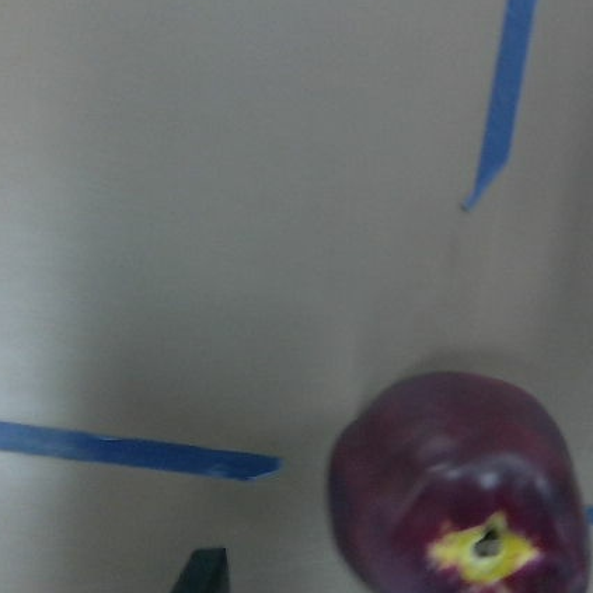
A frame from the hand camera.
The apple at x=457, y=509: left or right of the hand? Right
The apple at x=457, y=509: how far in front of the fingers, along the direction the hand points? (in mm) 14 millimetres
